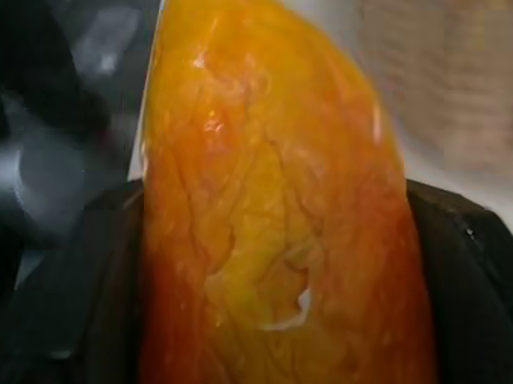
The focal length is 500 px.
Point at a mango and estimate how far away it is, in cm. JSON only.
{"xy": [277, 252], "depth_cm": 6.7}
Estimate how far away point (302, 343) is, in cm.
6.4
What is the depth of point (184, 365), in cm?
6.6
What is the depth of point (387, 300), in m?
0.069
